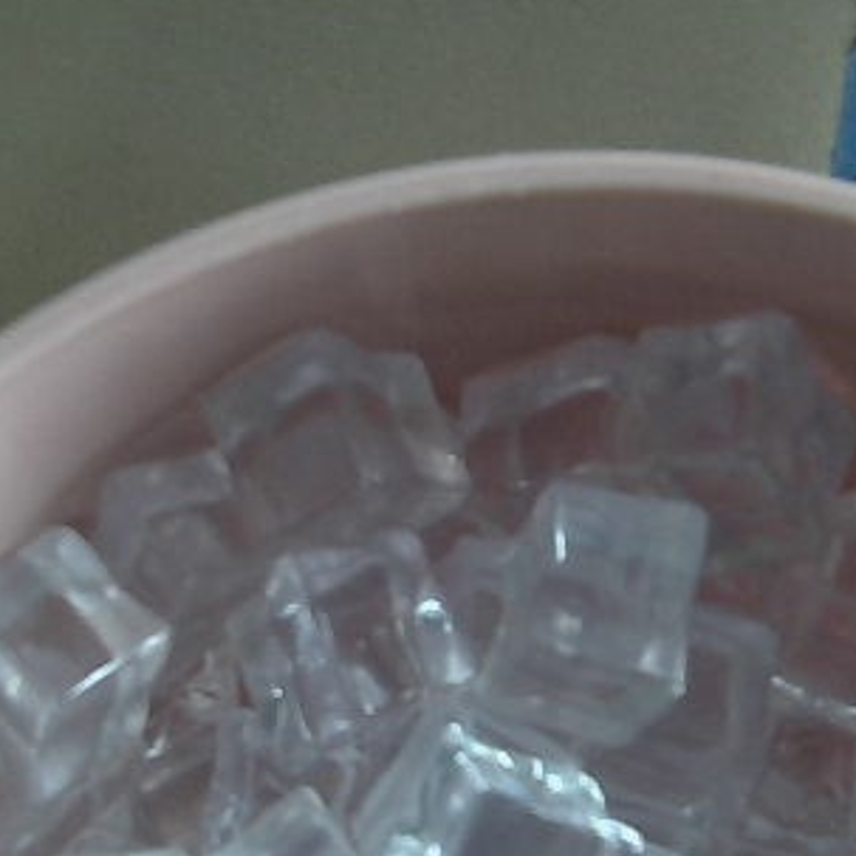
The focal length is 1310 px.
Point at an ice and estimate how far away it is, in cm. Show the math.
Pixel: (586, 662)
Edges: (565, 739), (633, 496)
Apparent size = √((633 − 565)² + (739 − 496)²) = 252 px
Physical size ≈ 3.0 cm
Depth = focal length × physical size ÷ apparent size = 1310 × 3.0 ÷ 252 = 15.6 cm
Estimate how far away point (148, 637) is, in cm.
16.2
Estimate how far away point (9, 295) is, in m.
0.216
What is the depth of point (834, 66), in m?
0.219
